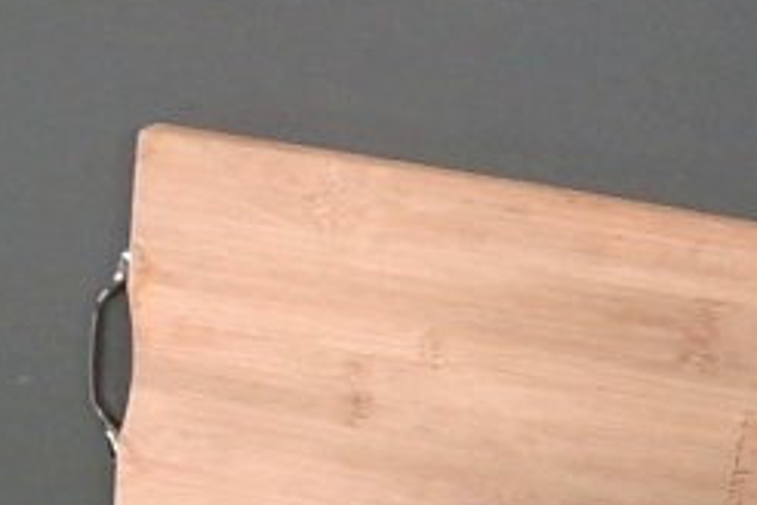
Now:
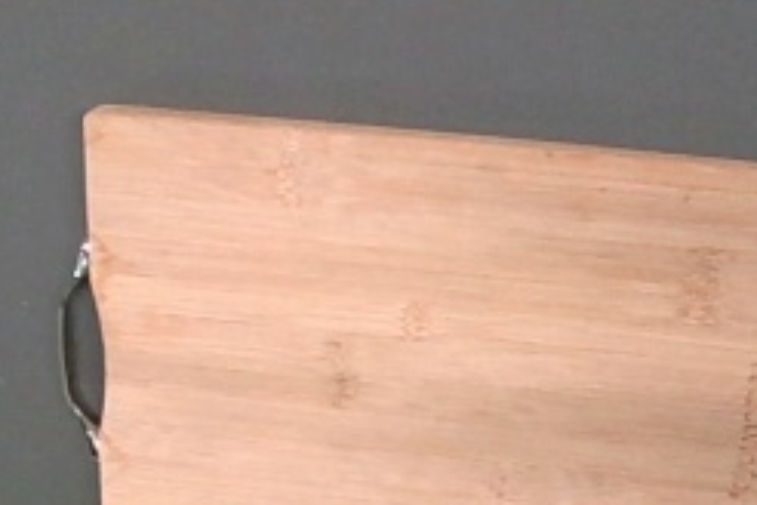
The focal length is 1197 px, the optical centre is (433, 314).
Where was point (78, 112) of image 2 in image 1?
[133, 128]
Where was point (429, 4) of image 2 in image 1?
[470, 54]
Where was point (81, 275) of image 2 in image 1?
[119, 282]
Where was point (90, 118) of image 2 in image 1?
[144, 134]
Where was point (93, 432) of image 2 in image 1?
[113, 434]
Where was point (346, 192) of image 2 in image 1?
[378, 222]
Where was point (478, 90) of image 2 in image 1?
[509, 137]
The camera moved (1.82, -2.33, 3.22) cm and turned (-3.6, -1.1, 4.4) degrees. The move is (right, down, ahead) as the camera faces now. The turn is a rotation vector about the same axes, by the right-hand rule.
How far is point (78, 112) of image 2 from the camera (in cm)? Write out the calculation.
Match in image 1: (133, 128)
Lens distortion: small
Corrected for the turn = (133, 128) rotated by (3.6, 1.1, -4.4) degrees = (138, 74)
Disparity in x = 138 - 78 = 60 px
Pixels from centre = 138 - 433 = -295 px
Depth = (focal length · move right - pixels from centre · move ahead) / disparity = (1197 · 1.82 - (-295) · 3.22) / 60 = (2178.54 - (-949.9)) / 60 = 3128.44 / 60 = 52.1 cm
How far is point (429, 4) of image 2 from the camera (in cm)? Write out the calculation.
Match in image 1: (470, 54)
Lens distortion: small
Corrected for the turn = (470, 54) rotated by (3.6, 1.1, -4.4) degrees = (470, -29)
Disparity in x = 470 - 429 = 41 px
Pixels from centre = 470 - 433 = 37 px
Depth = (focal length · move right - pixels from centre · move ahead) / disparity = (1197 · 1.82 - 37 · 3.22) / 41 = (2178.54 - 119.14) / 41 = 2059.4 / 41 = 50.2 cm
